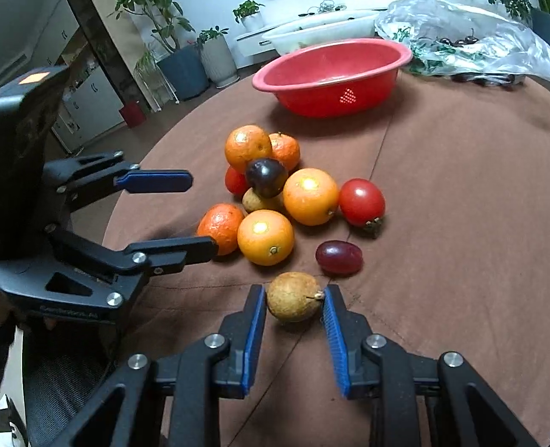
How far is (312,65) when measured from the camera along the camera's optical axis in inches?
13.19

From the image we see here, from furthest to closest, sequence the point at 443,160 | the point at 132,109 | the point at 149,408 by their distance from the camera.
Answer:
the point at 132,109
the point at 443,160
the point at 149,408

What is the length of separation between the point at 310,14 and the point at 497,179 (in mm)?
2173

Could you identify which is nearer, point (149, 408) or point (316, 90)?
point (149, 408)

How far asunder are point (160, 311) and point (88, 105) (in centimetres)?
431.5

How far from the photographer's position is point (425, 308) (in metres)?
0.118

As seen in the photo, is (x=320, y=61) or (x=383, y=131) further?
(x=320, y=61)

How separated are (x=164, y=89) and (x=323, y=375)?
3.141 m

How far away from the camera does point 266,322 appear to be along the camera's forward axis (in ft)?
0.481

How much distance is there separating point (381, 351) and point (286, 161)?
172 mm

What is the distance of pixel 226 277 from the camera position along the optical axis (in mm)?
180

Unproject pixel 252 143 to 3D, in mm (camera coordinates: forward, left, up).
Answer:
(182, 17, 58)

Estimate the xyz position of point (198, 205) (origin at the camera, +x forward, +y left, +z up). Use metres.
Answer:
(0.249, 0.075, 0.018)

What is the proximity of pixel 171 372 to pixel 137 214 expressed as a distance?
10.52 inches

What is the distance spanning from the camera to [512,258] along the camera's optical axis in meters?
0.109

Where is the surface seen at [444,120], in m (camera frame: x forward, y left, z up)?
(0.209, -0.171, 0.107)

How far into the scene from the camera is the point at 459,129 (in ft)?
0.639

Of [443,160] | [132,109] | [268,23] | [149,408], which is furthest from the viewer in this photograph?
[132,109]

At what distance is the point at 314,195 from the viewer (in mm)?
160

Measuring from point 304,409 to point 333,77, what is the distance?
1.285 ft

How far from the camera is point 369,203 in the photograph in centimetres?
14.7

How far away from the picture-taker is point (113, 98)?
2.716 meters

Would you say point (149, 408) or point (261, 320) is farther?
point (261, 320)
